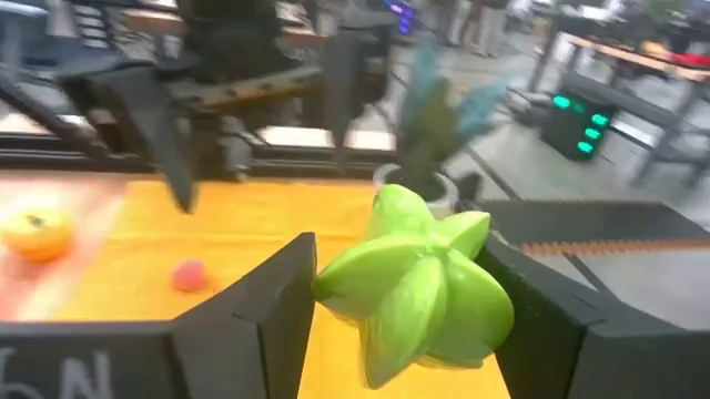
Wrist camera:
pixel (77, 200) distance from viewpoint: 44.5 centimeters
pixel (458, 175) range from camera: 54.9 centimeters
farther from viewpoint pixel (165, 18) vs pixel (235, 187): pixel (165, 18)
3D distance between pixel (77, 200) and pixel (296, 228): 27.5 centimeters
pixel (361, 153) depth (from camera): 61.9 centimeters
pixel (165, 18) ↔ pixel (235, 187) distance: 130.1 centimeters
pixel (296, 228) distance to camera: 45.6 centimeters
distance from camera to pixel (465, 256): 9.0 centimeters
